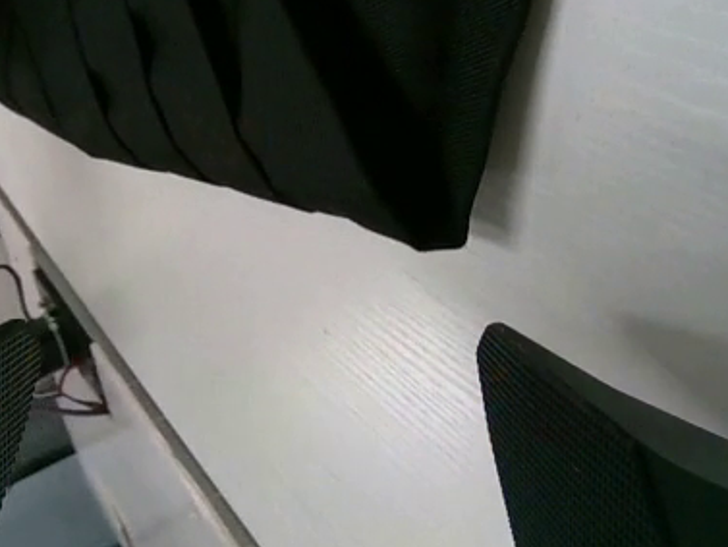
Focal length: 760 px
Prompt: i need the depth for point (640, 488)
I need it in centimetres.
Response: ~8.7 centimeters

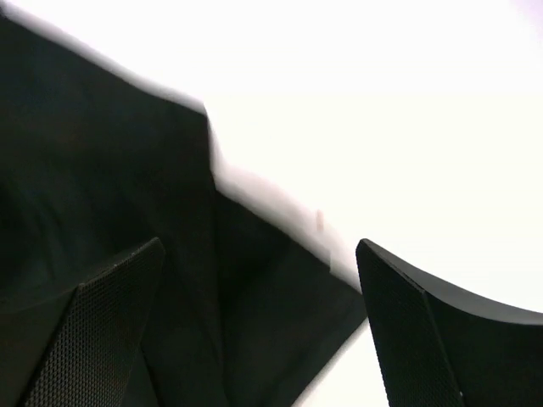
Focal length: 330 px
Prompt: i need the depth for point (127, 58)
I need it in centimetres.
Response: ~19.2 centimeters

